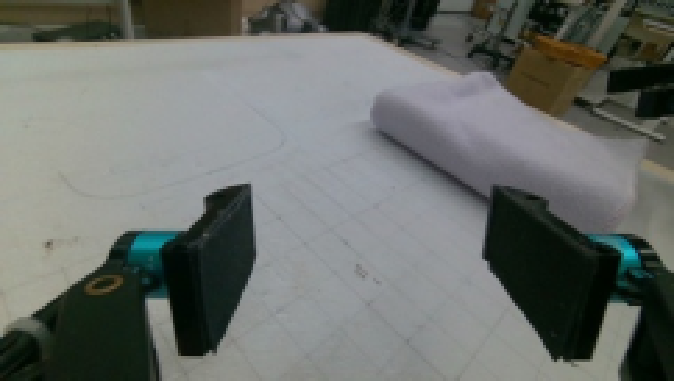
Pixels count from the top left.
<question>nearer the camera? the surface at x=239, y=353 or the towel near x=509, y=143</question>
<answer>The surface at x=239, y=353</answer>
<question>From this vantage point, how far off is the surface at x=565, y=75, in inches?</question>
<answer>91.0 inches</answer>
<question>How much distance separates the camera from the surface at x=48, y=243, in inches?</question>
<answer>6.1 inches</answer>
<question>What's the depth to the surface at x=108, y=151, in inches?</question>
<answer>8.4 inches</answer>
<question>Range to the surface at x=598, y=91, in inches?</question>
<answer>118.7 inches</answer>
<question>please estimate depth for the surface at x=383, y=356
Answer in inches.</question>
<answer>5.8 inches</answer>
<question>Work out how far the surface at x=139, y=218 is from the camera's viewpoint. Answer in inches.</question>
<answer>7.0 inches</answer>
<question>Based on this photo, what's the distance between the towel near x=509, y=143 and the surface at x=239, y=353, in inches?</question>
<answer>8.6 inches</answer>
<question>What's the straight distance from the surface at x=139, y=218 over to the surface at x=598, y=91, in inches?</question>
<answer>150.5 inches</answer>
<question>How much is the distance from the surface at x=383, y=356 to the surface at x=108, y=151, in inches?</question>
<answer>7.9 inches</answer>
